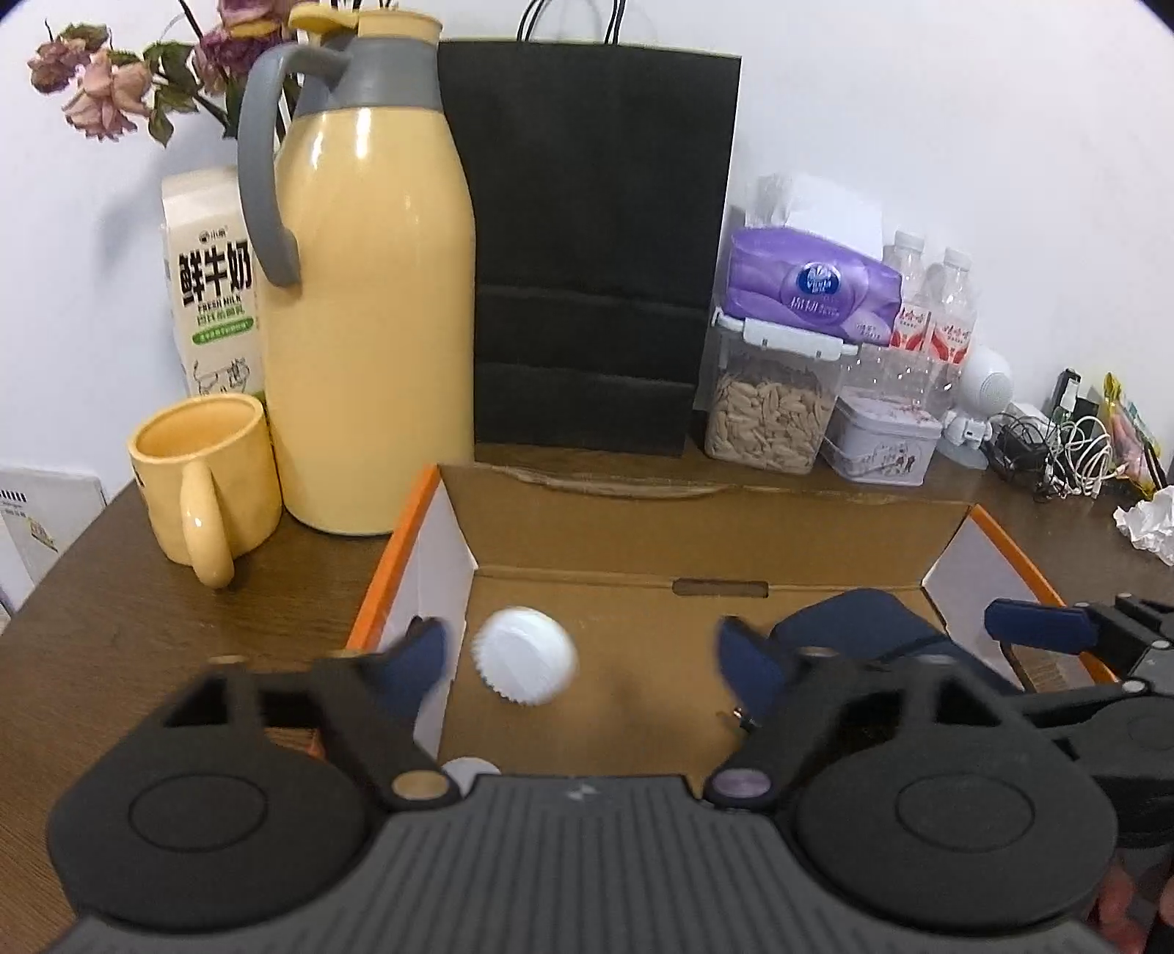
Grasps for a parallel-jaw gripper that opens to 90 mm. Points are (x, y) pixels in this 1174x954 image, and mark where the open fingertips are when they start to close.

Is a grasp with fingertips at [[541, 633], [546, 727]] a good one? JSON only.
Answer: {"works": true}

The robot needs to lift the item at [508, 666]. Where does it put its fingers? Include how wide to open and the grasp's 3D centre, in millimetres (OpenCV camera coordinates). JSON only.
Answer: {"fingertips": [[457, 660], [591, 680]], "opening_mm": 59, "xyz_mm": [-26, 78, 226]}

